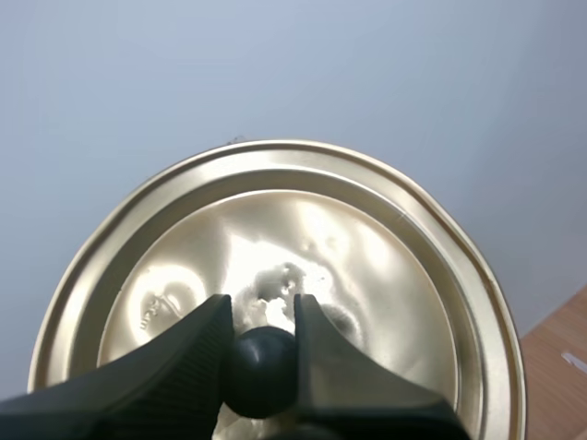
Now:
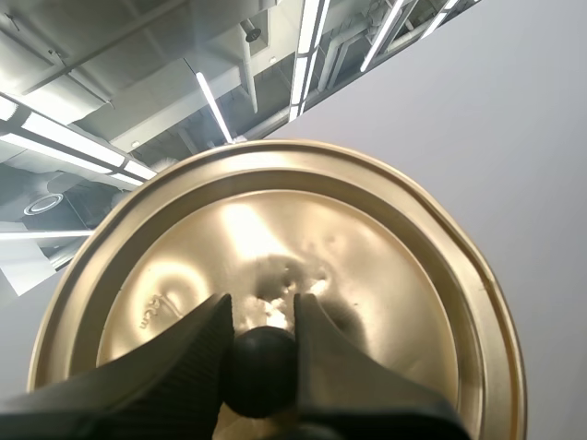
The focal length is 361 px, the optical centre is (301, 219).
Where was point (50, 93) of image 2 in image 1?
out of view
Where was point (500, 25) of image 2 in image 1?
out of view
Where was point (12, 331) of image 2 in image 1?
out of view
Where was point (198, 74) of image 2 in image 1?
out of view
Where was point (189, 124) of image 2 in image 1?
out of view
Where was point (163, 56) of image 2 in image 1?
out of view
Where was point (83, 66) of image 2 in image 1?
out of view
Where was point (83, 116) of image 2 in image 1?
out of view
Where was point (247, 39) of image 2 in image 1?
out of view
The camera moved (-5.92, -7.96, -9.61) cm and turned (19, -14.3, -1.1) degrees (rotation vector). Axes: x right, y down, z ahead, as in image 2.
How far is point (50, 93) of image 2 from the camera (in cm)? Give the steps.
Same point in image 1: out of view, so can't triangulate
Depth: about 184.1 cm
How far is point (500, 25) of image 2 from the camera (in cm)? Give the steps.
Same point in image 1: out of view, so can't triangulate
Depth: about 44.2 cm
